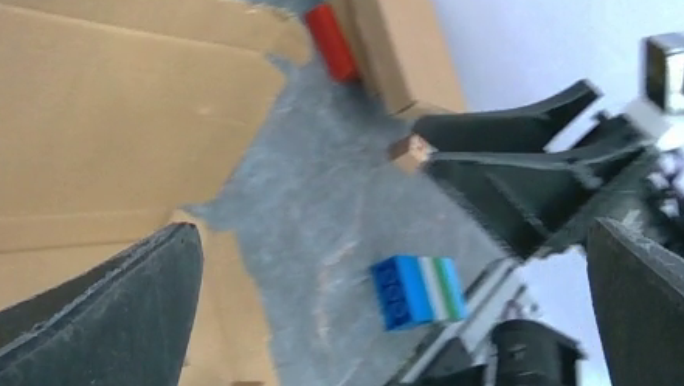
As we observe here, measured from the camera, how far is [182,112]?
15.44 inches

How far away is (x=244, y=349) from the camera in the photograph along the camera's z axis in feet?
1.590

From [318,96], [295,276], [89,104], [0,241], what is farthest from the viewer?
[318,96]

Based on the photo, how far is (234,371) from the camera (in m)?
0.479

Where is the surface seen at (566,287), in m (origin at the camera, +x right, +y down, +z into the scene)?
(0.289, 0.121, 0.845)

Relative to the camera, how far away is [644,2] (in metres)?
0.688

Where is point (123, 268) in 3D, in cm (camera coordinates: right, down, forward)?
(-3.7, 1.3, 11.7)

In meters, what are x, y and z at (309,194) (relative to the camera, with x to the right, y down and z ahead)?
(-0.028, 0.001, 0.622)

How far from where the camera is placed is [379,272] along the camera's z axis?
643 mm

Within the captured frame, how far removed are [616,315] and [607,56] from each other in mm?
671

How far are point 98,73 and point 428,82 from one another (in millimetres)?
432

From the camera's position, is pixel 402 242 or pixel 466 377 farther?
pixel 402 242

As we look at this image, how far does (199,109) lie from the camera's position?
399 mm

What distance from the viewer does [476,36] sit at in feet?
2.611

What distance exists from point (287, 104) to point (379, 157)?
5.29 inches

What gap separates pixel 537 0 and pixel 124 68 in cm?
54.8

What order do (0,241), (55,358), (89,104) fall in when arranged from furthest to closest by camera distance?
(0,241)
(89,104)
(55,358)

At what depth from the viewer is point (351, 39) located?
72.6 centimetres

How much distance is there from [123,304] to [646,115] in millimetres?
351

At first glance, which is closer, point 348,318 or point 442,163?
point 442,163

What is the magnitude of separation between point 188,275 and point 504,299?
0.720 meters

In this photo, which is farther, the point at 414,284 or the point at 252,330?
the point at 414,284

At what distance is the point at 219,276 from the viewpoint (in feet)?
1.637
